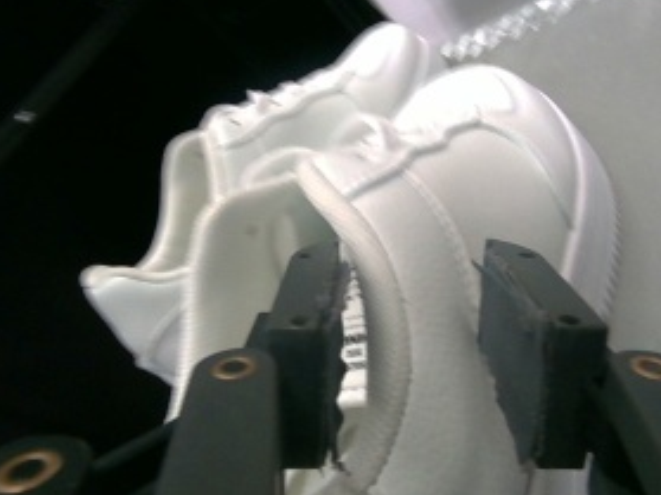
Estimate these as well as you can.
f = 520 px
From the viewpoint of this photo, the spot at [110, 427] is 123.6 centimeters away.
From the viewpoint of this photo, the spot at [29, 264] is 115.4 centimeters away.
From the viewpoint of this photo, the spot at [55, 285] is 118.8 centimeters away.
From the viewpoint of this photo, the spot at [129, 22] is 131.1 centimeters away.
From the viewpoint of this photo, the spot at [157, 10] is 136.4 centimeters away.
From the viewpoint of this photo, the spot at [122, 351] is 127.0 centimeters away.
